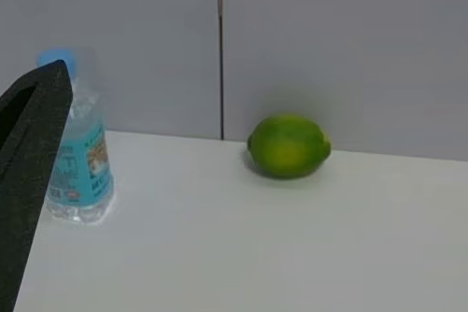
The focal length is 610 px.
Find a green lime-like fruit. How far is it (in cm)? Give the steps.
Position in the image: (287, 140)
Edge pixels: (261, 122), (313, 170)
Size in pixels = √((313 - 261)² + (170 - 122)²) = 71 px
True size ≈ 7.2 cm
Depth = focal length × true size / size in pixels = 610 × 7.2 / 71 = 61.9 cm
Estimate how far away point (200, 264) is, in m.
0.554
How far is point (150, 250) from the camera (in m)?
0.567
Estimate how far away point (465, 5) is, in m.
0.564
